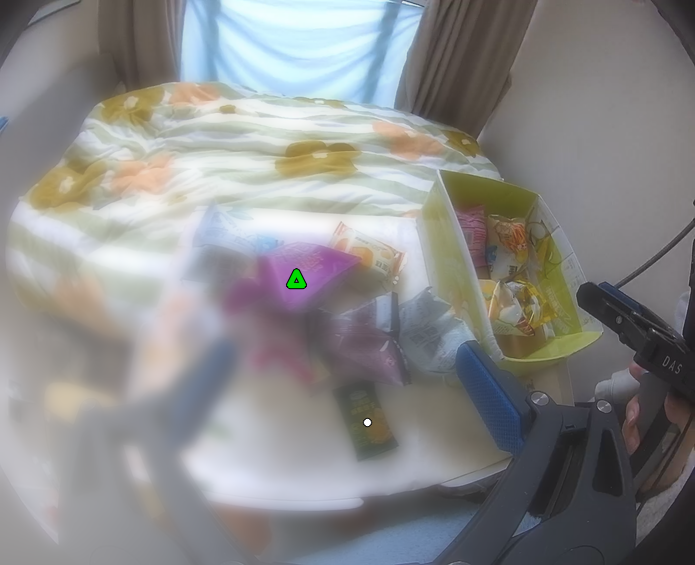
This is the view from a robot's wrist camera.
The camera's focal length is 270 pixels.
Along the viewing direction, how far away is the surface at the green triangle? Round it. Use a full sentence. Relative to the camera, the surface at the green triangle sits at a depth of 25 cm.
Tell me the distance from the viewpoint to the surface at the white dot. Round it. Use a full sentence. The surface at the white dot is at a depth of 28 cm.
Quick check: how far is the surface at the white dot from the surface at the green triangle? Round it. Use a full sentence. The actual distance between the surface at the white dot and the surface at the green triangle is close to 19 cm.
